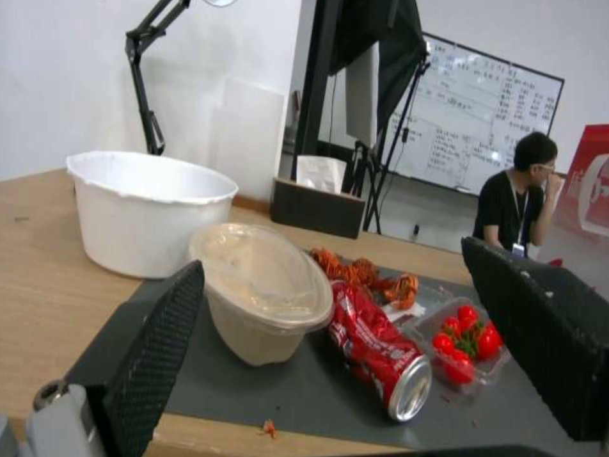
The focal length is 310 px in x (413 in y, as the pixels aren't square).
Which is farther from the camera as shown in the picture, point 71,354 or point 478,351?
point 478,351

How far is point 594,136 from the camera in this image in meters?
0.55

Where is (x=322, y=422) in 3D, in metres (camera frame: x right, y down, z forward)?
(0.016, 0.130, 0.275)

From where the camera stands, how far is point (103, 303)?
13.66 inches

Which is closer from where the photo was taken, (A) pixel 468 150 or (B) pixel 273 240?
(B) pixel 273 240

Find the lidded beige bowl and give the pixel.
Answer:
[263,290]

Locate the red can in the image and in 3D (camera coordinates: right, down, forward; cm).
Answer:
(375, 347), at (7.2, 9.0, 31.3)

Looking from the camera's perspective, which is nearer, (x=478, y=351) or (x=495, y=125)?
(x=478, y=351)

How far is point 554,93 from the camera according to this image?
2683 mm

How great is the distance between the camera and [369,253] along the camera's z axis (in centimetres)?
72.4

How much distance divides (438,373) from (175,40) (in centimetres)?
79.4

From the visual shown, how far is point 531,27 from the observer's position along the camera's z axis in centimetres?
258.9

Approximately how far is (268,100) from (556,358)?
749 millimetres

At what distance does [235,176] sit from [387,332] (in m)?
0.58

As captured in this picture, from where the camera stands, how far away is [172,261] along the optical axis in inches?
16.14

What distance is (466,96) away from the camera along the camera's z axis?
103.53 inches

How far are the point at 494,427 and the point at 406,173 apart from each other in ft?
8.37

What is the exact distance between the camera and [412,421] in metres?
0.30

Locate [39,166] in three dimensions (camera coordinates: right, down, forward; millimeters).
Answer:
(-688, -121, 799)
